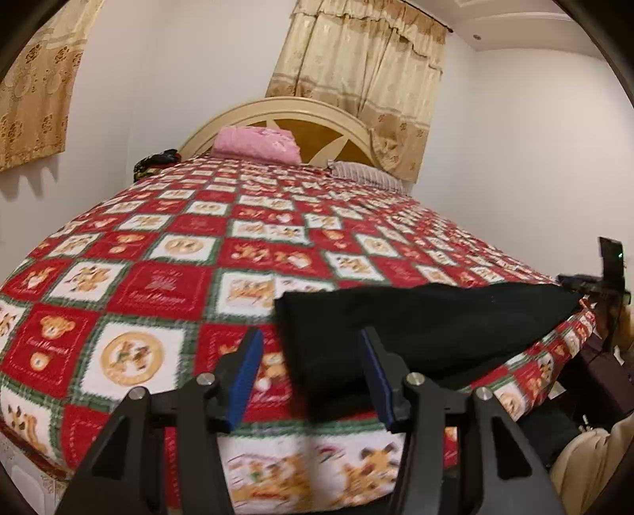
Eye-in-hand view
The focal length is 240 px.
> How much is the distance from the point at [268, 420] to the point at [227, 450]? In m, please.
0.035 meters
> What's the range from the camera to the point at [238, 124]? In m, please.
1.531 meters
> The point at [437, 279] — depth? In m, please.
0.410 meters
